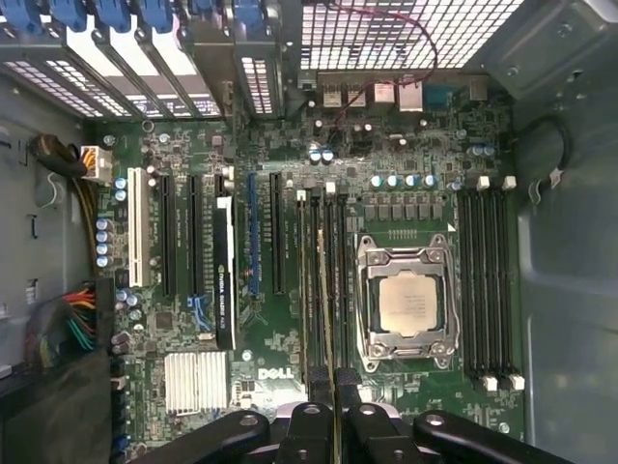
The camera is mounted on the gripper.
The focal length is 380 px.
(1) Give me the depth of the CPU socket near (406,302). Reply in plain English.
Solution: About 28.5 cm.
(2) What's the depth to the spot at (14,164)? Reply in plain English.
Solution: It's about 21.2 cm away.
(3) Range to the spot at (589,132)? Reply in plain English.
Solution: Depth: 22.6 cm.
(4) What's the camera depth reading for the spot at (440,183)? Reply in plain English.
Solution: That's 29.6 cm.
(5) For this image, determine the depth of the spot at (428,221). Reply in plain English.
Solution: Approximately 29.4 cm.
